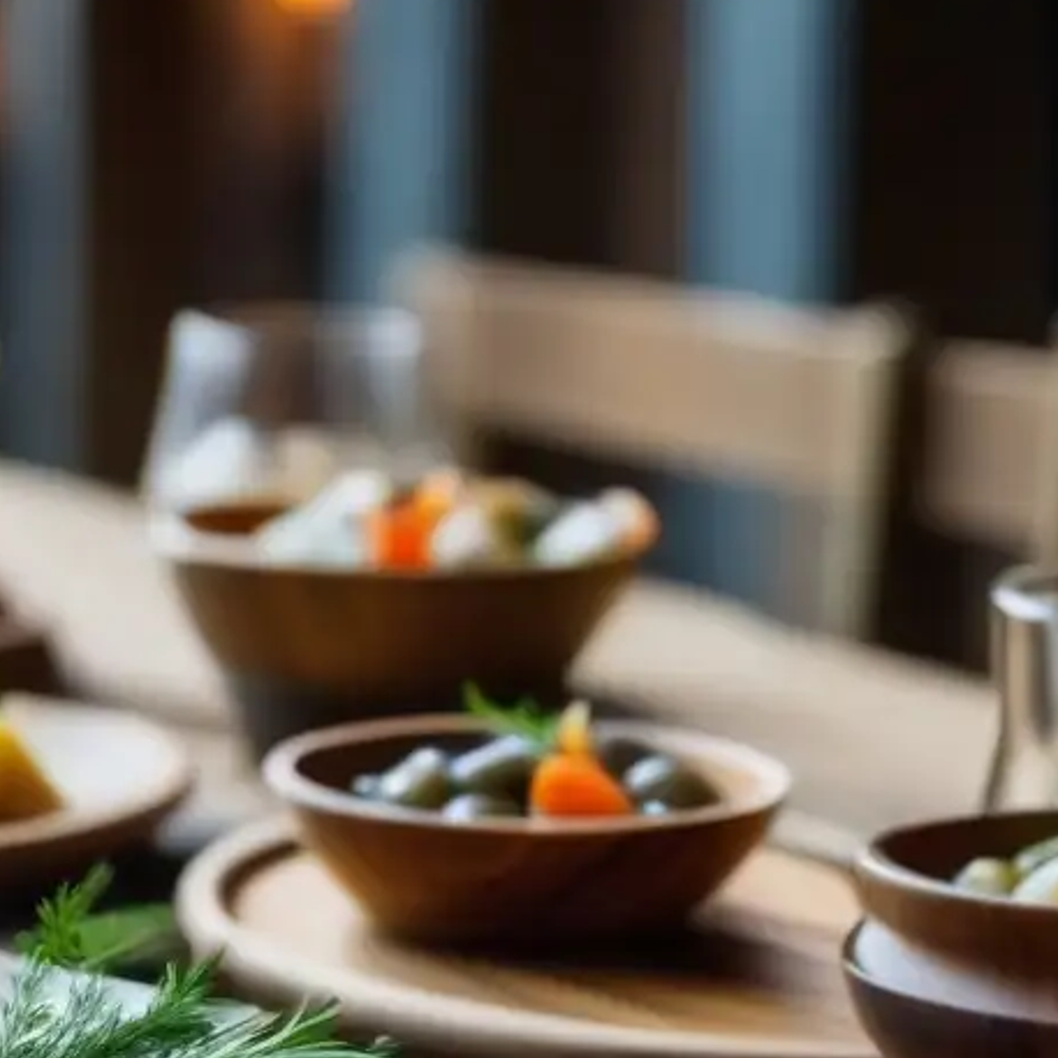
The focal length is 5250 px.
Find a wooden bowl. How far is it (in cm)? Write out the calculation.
Position in the image: (517, 855)
Edge pixels: (295, 827), (748, 855)
Span in pixels = √((748 - 295)² + (855 - 827)²) = 454 px
True span ≈ 10.3 cm
Distance = focal length × true span / span in pixels = 5250 × 10.3 / 454 = 119.1 cm
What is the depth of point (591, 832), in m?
1.168
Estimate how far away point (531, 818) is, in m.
1.191
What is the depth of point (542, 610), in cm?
140.7
